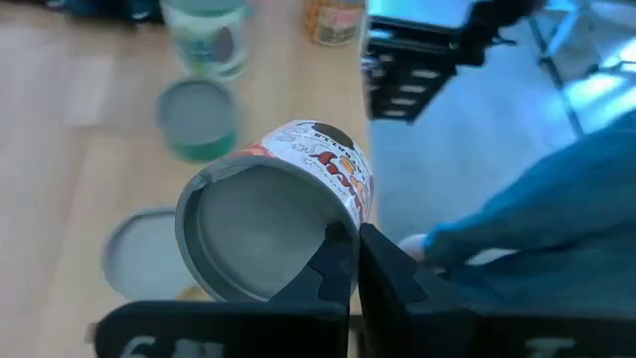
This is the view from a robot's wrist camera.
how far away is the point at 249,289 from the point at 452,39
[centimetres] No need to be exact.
60 cm.

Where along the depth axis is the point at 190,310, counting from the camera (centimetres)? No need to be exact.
3 cm.

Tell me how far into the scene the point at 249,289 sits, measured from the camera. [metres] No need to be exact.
0.13 m.

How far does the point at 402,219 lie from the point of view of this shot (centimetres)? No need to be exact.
126 cm.

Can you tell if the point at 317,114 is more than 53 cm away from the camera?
No.

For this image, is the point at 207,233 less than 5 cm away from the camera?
No.

